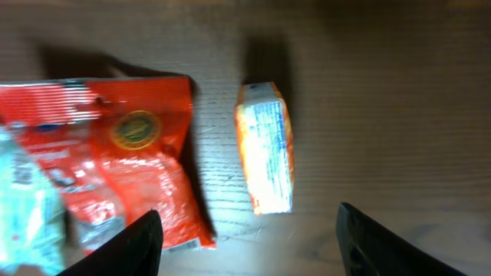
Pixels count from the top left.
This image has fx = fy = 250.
The arm must reach the mint wipes pack seen at (31, 204), starting from the small orange-edged packet seen at (263, 127); which direction across the image is that, left or right? -> left
Pushing the small orange-edged packet seen at (263, 127) over toward the mint wipes pack seen at (31, 204): left or right, camera view? -> left
